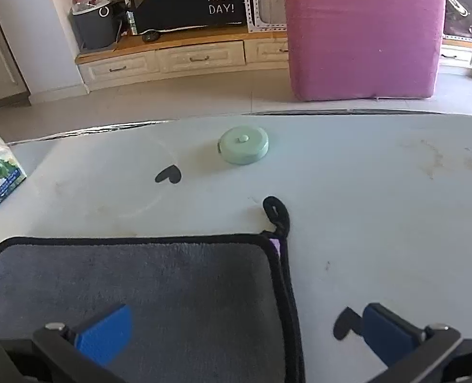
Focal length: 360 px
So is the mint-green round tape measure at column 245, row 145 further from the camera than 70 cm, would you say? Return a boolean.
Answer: False
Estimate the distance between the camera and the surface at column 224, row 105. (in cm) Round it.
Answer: 167
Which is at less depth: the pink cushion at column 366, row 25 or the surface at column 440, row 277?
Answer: surface at column 440, row 277
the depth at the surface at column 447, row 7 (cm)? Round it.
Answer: 146
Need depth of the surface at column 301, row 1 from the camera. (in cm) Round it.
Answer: 134
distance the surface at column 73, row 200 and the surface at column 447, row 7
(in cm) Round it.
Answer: 197
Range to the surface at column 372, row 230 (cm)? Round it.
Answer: 28
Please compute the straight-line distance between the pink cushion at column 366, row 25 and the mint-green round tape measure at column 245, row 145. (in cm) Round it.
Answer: 136
